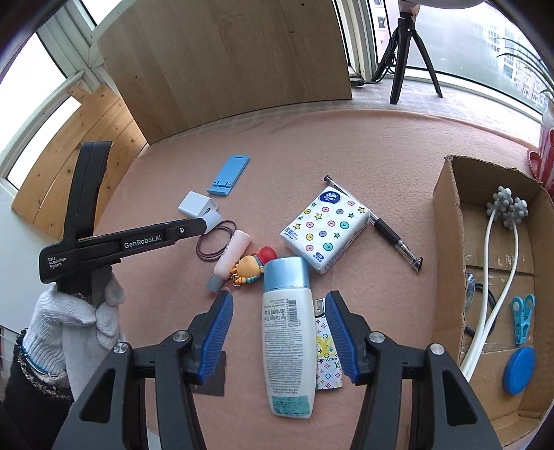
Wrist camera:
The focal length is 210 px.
Query: What's farther from the viewpoint: the surface at column 130, row 357 or the surface at column 319, row 313?
Result: surface at column 319, row 313
Query: Checking: how far is the surface at column 378, row 335 from the surface at column 174, row 316 in cm? Digits only.
Result: 23.2
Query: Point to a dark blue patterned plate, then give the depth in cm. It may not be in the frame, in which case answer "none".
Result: none
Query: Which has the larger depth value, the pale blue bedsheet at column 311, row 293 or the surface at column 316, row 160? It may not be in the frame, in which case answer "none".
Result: none
